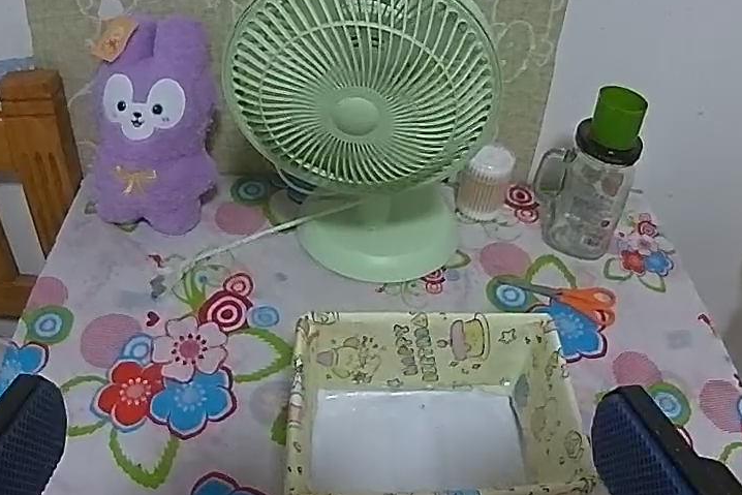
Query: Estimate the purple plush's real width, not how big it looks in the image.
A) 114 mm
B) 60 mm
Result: A
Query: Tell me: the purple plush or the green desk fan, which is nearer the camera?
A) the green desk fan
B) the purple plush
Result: A
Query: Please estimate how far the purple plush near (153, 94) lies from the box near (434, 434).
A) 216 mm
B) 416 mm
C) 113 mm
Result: B
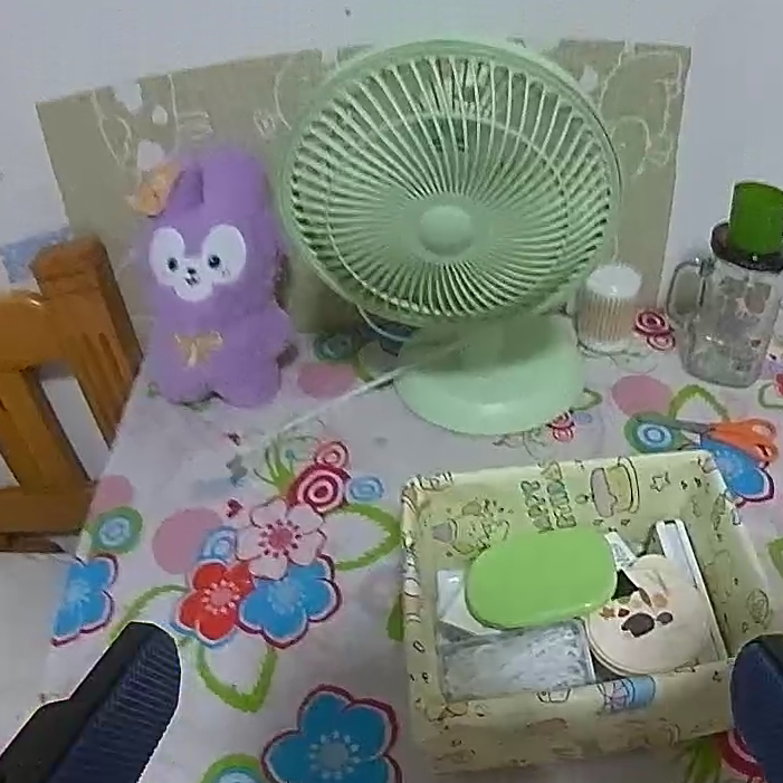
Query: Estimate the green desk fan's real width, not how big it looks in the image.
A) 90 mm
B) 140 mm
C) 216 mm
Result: C
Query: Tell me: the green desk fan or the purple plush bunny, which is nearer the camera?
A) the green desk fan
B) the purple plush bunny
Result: A
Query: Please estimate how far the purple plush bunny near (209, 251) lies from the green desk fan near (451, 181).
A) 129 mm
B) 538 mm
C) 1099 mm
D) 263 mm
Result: D
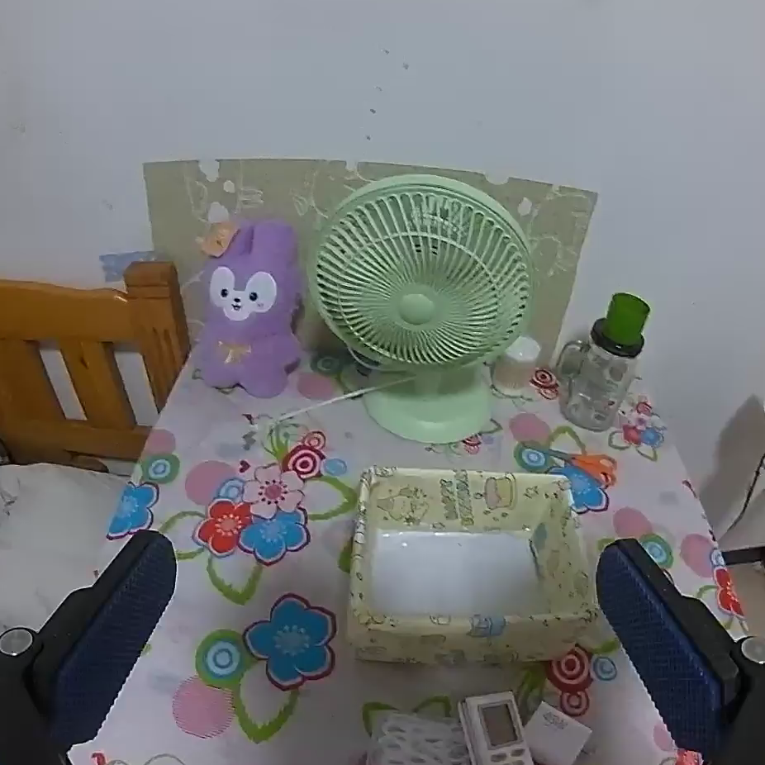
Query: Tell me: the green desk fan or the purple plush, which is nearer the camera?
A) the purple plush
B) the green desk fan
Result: B
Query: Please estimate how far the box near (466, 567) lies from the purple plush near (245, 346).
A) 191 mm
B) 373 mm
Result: B
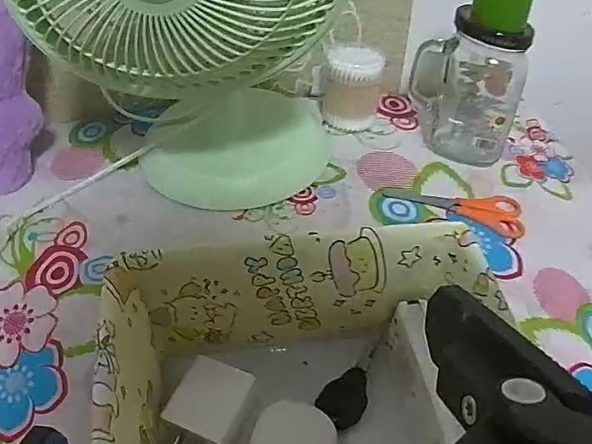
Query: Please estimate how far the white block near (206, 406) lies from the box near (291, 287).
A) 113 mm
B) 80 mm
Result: B
